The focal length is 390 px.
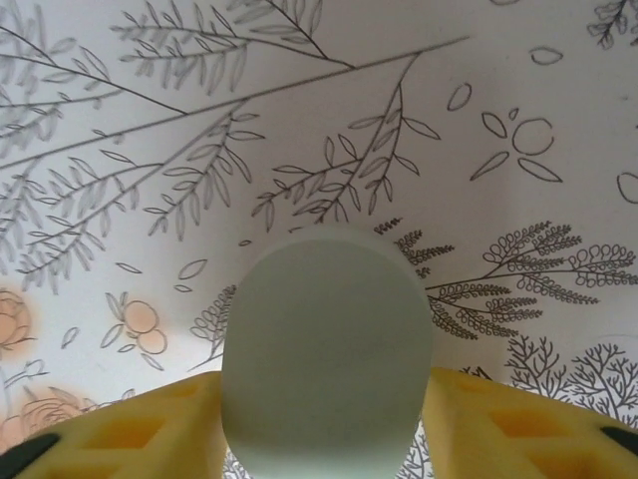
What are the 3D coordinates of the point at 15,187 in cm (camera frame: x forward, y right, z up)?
(10.3, -8.2, 1.4)

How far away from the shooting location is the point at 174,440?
0.06 m

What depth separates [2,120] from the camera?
0.10 meters

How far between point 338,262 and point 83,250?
0.07m

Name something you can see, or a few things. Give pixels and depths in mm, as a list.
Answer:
- pale green pebble-like case (327, 349): 82 mm

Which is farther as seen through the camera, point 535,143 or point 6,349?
point 6,349

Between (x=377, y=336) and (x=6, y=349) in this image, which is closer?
(x=377, y=336)

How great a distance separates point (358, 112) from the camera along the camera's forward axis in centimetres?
8.6

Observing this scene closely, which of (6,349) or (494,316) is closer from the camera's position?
(494,316)

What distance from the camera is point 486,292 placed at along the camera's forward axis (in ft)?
0.30

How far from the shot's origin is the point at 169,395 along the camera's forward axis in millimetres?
77

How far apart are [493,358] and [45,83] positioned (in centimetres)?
13.0

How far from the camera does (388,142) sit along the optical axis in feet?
0.28

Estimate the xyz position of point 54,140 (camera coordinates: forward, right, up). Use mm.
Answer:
(99, -69, 25)

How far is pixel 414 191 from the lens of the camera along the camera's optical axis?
8.8cm

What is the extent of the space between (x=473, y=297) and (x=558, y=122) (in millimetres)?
42

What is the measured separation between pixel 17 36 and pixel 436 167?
0.345ft

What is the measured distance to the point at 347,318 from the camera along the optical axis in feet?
0.26
